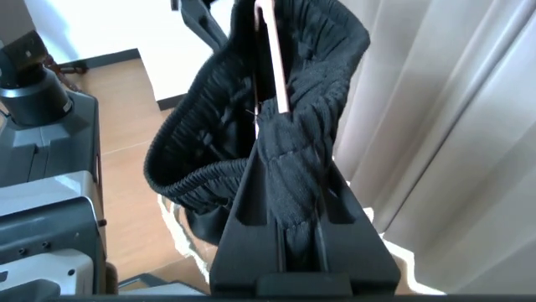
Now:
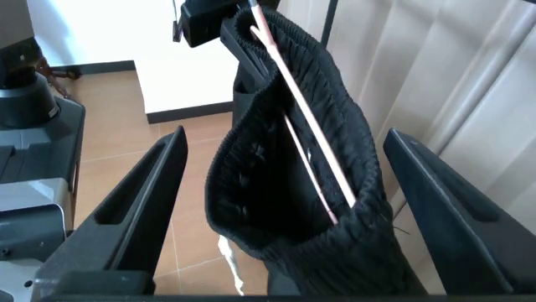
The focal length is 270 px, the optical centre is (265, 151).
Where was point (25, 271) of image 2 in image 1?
[67, 261]
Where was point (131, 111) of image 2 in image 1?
[142, 100]
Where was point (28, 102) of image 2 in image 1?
[42, 99]
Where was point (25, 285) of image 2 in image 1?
[69, 274]
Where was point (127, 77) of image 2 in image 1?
[133, 66]
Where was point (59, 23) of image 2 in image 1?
[58, 18]
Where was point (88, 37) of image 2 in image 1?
[89, 29]
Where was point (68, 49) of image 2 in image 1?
[71, 44]
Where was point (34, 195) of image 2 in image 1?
[62, 189]
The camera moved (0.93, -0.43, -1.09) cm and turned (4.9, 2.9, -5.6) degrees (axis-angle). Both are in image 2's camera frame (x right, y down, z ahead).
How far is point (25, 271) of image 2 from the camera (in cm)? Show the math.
Same point in image 1: (67, 261)
Lens distortion: small
With the camera's turn undone = (67, 261) rotated by (-4.9, -2.9, 5.6) degrees = (25, 272)
Parallax in y = 272 - 271 = 1 px, too small to triangulate
Depth ≈ 32.5 cm
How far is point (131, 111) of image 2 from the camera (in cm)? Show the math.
Same point in image 1: (142, 100)
Lens distortion: small
With the camera's turn undone = (142, 100) rotated by (-4.9, -2.9, 5.6) degrees = (132, 110)
Parallax in x = 132 - 131 = 1 px, too small to triangulate
Depth ≈ 179.4 cm
